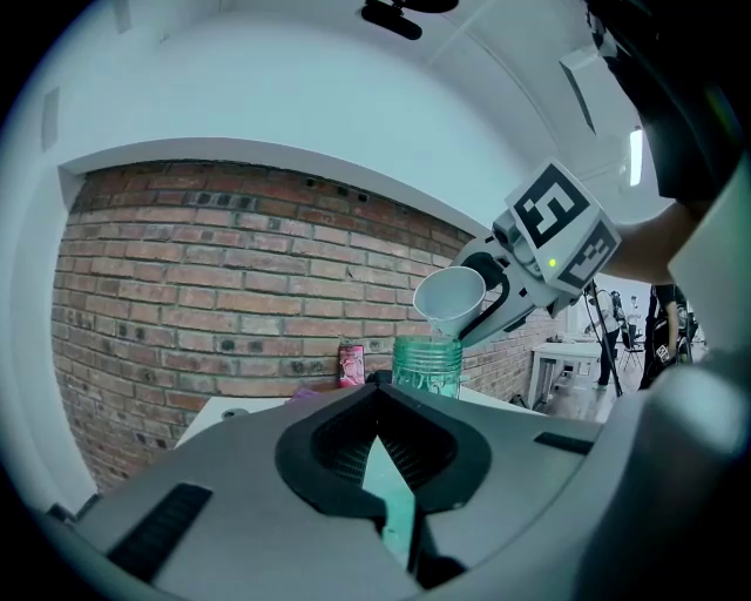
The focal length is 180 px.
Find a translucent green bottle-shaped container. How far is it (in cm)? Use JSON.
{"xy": [426, 362], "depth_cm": 14.0}
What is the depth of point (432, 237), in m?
0.746
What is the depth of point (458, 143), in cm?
71.7
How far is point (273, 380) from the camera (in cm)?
43.8
